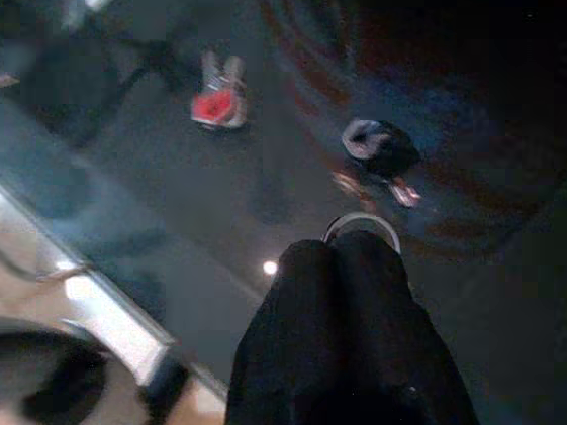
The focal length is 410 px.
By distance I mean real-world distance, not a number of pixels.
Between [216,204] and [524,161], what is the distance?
0.13 metres

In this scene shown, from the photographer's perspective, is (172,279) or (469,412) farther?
(172,279)

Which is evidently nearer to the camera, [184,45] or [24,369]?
[184,45]

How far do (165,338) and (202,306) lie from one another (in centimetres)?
2.0

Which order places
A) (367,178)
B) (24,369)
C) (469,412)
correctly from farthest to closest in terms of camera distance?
1. (24,369)
2. (367,178)
3. (469,412)

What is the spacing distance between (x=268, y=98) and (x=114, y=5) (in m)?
0.14

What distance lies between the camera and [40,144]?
0.22 m

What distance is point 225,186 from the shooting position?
184 millimetres

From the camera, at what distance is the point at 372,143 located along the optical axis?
0.18 meters

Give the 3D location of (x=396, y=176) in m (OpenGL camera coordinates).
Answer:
(0.048, 0.015, -0.170)

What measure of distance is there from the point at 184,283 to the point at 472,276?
114 mm

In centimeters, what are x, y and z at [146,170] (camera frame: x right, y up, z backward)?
(-6.7, 2.1, -19.8)

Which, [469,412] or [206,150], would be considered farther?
[206,150]

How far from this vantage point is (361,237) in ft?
0.29

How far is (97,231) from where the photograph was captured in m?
0.19

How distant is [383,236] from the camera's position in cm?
12.4

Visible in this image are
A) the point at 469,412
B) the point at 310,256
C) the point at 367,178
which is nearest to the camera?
the point at 469,412

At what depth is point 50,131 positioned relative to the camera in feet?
0.74

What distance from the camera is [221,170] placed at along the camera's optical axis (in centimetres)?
18.8

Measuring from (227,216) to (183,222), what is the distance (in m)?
0.02

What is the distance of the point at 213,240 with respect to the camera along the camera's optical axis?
176 millimetres

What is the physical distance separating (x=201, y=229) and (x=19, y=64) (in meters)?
0.18

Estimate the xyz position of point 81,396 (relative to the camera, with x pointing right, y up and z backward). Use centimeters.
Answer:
(-22.0, -20.0, -44.4)
